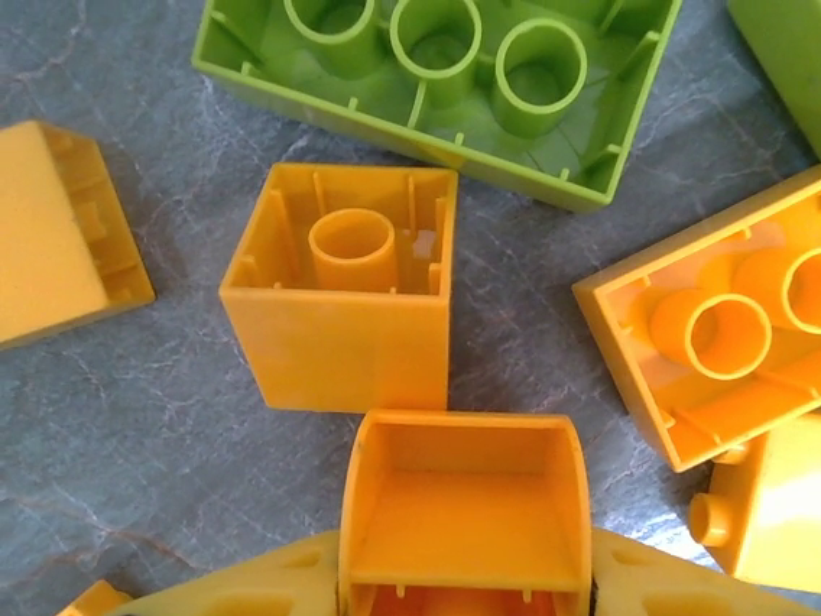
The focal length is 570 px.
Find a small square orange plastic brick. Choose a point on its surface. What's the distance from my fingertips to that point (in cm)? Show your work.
Where the fingertips would meet: pixel (462, 558), depth: about 9.4 cm
Small square orange plastic brick: pixel (325, 350), depth: about 8.5 cm
Forward = object depth - fingertip depth = 8.5 - 9.4 = -0.9 cm
Right of the fingertips: about -2.1 cm
Down from the fingertips: about -3.4 cm
Straight-line distance = sqrt(forward^2 + right^2 + down^2) = sqrt((-0.9)^2 + (-2.1)^2 + (-3.4)^2) = 4.1 cm
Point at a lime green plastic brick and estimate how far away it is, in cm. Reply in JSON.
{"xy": [515, 116], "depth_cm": 8.8}
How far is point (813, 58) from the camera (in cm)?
8.6
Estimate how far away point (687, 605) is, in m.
0.07
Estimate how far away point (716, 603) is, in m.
0.07
